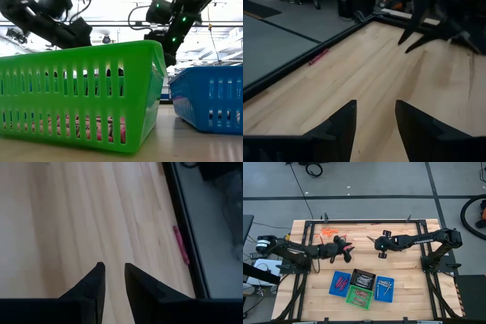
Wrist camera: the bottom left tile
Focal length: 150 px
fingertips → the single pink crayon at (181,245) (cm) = 24
